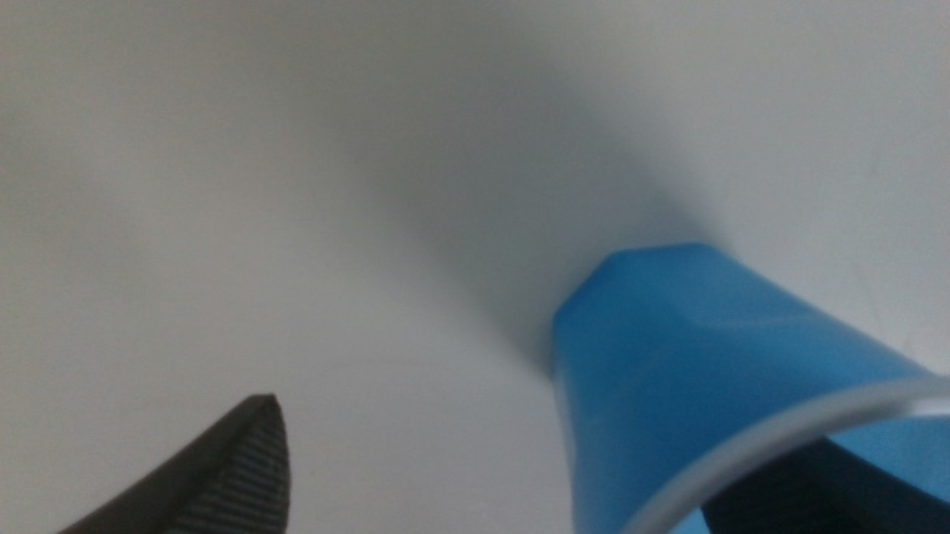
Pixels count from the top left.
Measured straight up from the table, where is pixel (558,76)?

Roughly 0.0 inches

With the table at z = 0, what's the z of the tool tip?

Roughly 1.4 inches

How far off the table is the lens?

Roughly 5.4 inches

